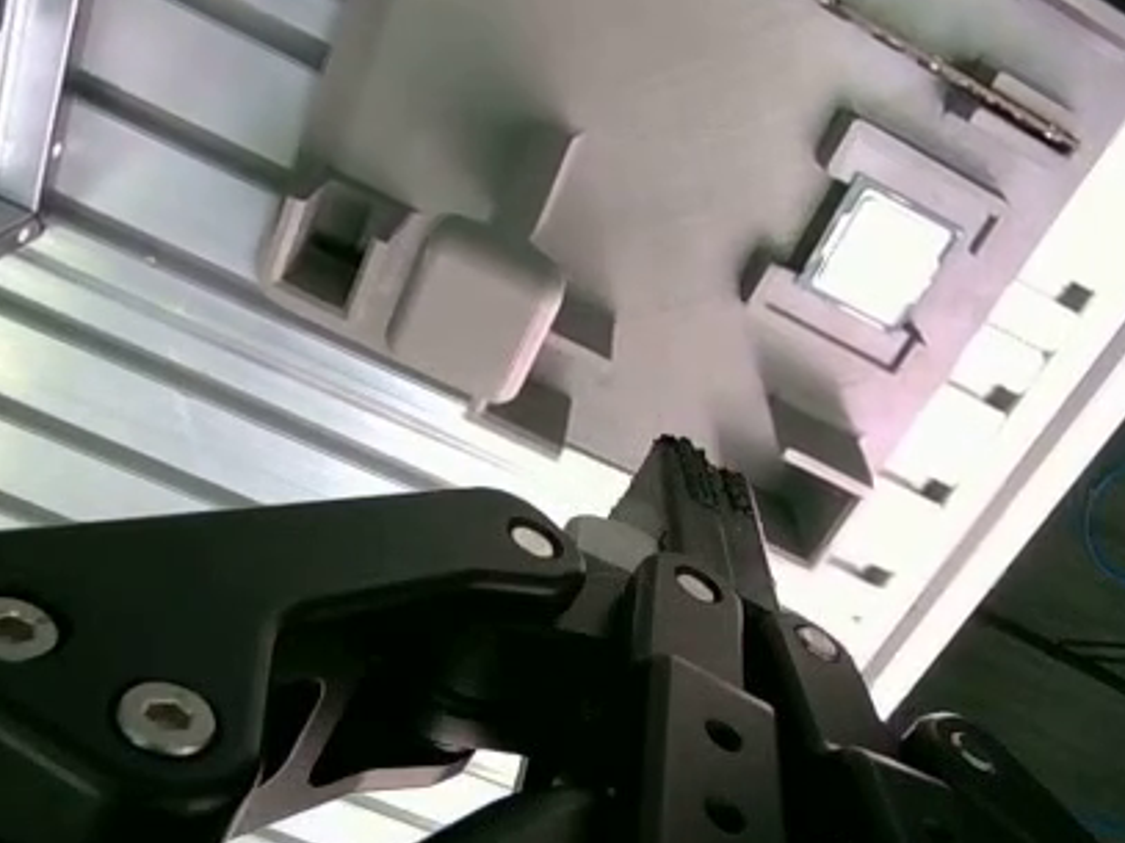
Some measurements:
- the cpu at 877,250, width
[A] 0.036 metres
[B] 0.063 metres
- A
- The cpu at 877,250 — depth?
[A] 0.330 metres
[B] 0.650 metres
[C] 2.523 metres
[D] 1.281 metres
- A
